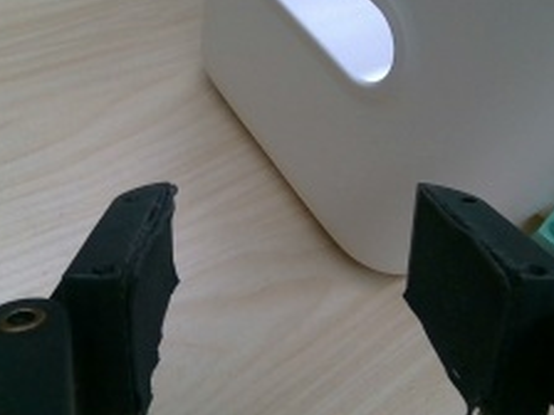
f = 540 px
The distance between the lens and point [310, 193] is twenty-three centimetres.
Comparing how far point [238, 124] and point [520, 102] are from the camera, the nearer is point [520, 102].
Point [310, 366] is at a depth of twenty-one centimetres.
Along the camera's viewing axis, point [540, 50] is thirteen centimetres out.
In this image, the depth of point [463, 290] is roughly nine centimetres.
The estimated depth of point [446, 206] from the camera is nine centimetres.
